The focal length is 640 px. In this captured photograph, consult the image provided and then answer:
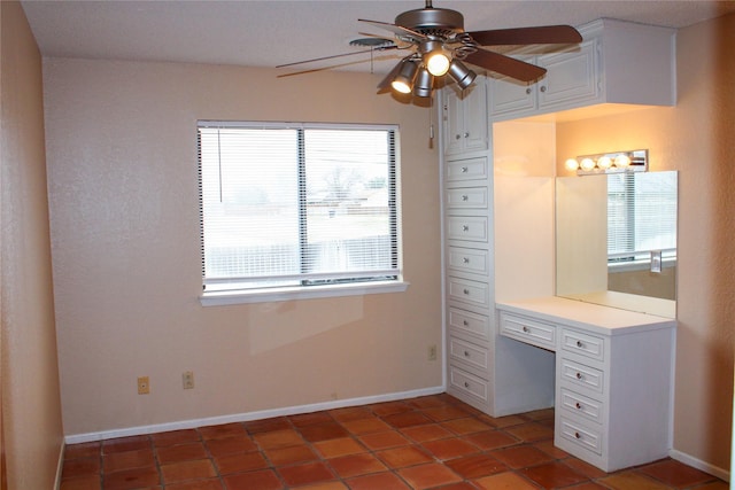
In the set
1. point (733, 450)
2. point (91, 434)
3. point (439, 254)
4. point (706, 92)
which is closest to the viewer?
point (733, 450)

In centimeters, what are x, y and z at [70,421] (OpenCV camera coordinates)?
(-189, 113, 407)

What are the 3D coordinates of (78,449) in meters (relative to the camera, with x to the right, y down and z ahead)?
(-1.80, 1.28, 3.98)

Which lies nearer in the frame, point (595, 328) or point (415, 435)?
point (595, 328)

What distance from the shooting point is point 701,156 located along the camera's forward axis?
3404 mm

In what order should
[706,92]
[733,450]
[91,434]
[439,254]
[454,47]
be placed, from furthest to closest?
1. [439,254]
2. [91,434]
3. [706,92]
4. [454,47]
5. [733,450]

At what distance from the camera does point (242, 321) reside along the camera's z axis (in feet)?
14.5

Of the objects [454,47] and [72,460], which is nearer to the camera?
[454,47]

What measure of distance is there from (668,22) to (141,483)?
3790 mm

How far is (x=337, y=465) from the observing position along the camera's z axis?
3711 mm

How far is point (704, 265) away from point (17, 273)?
3.32m

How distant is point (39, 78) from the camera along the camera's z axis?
3.74m

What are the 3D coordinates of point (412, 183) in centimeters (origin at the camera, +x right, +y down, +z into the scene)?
(34, -47, 482)

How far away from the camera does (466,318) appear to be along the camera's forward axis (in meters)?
4.68

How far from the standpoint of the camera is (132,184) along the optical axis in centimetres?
412

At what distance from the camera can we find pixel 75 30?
3.37 metres

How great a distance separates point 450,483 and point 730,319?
1.70 metres

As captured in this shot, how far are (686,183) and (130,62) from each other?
134 inches

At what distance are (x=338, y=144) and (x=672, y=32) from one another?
225 cm

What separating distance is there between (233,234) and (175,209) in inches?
17.0

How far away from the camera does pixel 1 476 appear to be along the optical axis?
1900mm

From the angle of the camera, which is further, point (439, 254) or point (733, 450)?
point (439, 254)

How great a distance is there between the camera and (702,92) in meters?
3.39
